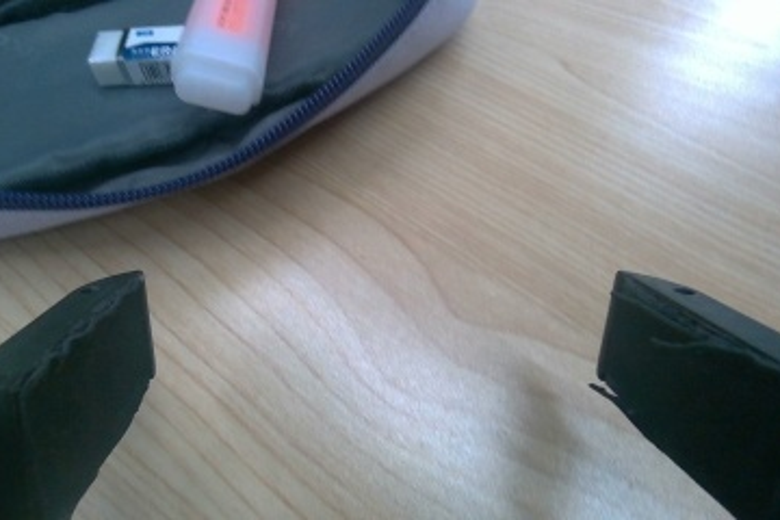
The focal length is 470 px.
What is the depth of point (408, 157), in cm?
15.0
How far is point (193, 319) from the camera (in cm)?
12.3
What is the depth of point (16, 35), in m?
0.17
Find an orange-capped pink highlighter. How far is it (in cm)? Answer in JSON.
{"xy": [224, 48], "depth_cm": 12.9}
